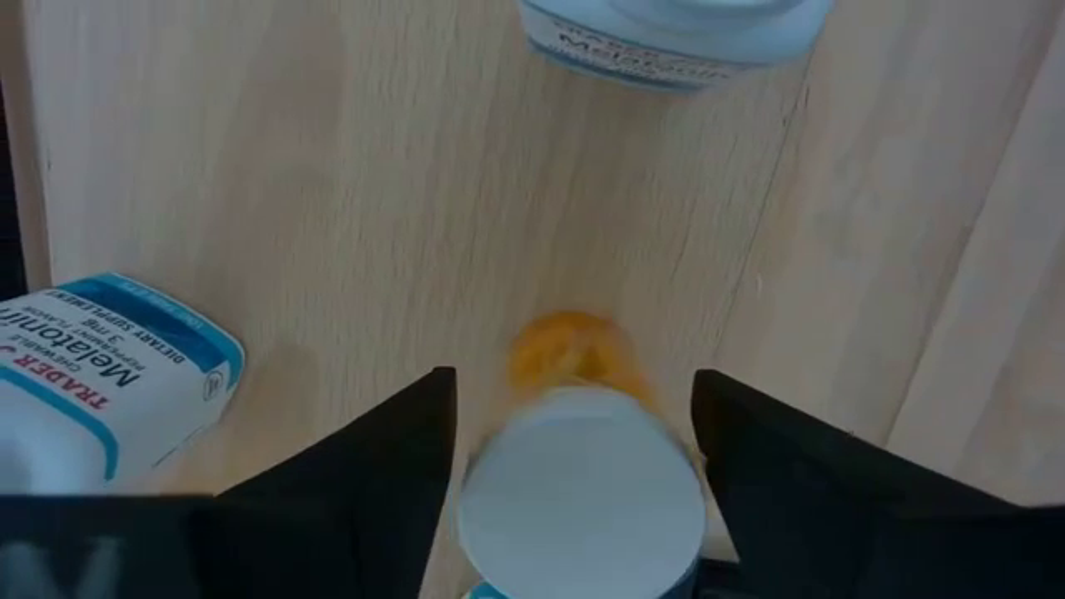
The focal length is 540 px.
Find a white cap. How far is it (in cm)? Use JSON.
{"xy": [583, 504], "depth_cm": 9.1}
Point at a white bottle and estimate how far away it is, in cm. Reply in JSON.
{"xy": [659, 44], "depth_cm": 7.5}
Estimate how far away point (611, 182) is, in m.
0.143
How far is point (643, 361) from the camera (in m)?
0.158
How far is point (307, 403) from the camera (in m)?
0.166
